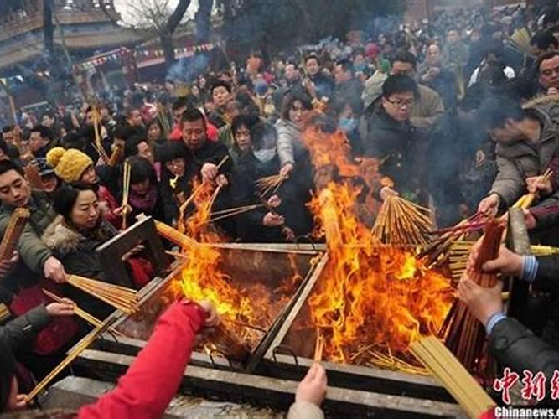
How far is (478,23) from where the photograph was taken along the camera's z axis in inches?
626

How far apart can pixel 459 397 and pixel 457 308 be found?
63 cm

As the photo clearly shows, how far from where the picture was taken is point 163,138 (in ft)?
25.5

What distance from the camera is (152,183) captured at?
5385mm

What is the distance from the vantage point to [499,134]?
4225mm

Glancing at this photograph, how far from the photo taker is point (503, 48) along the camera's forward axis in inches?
359

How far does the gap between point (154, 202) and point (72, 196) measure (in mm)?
1557

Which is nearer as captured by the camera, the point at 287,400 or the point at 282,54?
the point at 287,400

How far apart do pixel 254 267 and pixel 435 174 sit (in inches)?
91.4

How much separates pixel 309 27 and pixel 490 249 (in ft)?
73.0

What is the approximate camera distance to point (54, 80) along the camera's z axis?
23.9 m

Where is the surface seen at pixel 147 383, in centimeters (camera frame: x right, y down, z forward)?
(-49, 64, 186)

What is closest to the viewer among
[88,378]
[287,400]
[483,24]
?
[287,400]

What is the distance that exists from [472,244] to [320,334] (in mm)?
1121

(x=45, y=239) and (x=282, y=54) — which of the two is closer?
(x=45, y=239)

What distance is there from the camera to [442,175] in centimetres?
533

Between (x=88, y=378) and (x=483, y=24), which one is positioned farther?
(x=483, y=24)

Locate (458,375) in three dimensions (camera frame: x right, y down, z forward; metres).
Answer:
(0.74, 0.68, 2.08)

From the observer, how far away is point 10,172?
157 inches

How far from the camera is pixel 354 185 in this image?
4.66 metres

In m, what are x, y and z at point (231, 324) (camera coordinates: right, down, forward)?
(-0.33, 0.80, 3.50)

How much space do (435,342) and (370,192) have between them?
8.55 feet

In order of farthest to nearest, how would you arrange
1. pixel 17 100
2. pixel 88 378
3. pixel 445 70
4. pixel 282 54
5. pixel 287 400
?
pixel 17 100 → pixel 282 54 → pixel 445 70 → pixel 88 378 → pixel 287 400
